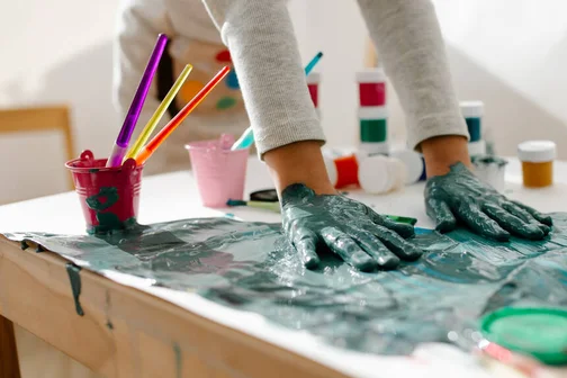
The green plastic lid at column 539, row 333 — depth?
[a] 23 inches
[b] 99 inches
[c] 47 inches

a

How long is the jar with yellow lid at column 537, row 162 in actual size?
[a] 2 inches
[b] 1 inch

a

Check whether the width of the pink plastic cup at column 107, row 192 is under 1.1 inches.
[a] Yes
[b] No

b

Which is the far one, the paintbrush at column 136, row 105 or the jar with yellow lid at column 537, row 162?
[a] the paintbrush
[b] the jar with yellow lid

b

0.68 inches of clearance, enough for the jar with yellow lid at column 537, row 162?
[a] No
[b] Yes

a

